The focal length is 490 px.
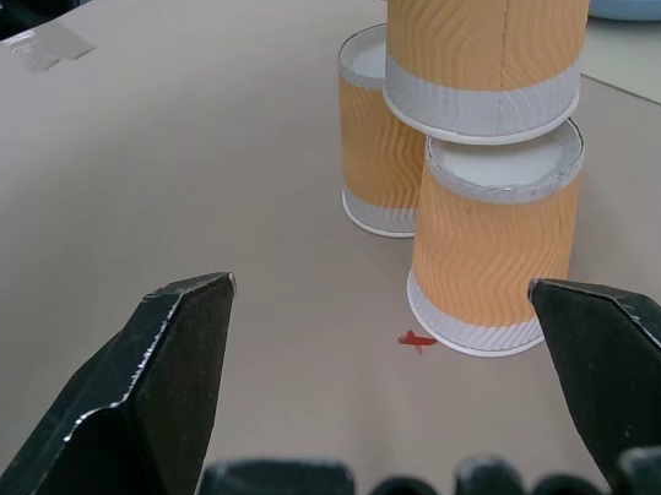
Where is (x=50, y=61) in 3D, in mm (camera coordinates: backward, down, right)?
(-470, -177, -265)

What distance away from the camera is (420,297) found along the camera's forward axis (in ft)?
0.729

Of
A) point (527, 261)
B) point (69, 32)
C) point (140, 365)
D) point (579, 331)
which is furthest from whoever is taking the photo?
point (69, 32)

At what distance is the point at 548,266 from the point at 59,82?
443mm

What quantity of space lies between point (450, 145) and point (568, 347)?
10.1 centimetres

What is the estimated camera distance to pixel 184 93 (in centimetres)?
39.6

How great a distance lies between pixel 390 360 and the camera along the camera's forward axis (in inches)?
8.36

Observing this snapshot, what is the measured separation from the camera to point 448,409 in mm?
194

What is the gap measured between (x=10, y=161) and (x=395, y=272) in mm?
304

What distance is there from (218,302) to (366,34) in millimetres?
180

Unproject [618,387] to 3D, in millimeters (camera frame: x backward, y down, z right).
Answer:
(-72, 22, 45)

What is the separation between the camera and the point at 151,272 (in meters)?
0.266

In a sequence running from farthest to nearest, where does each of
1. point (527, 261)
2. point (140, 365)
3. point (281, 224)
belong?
point (281, 224) > point (527, 261) > point (140, 365)

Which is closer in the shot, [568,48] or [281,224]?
[568,48]

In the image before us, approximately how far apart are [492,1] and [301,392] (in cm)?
16.1

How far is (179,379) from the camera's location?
0.071 metres

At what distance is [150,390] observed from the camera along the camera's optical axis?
6.2 cm

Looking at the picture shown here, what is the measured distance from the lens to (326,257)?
0.258m

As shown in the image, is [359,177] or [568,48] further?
[359,177]

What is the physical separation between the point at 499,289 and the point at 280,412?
10.3cm

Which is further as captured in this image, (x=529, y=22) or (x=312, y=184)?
(x=312, y=184)

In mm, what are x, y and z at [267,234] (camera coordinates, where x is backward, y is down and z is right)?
(-275, -7, -35)

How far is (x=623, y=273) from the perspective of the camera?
0.734ft
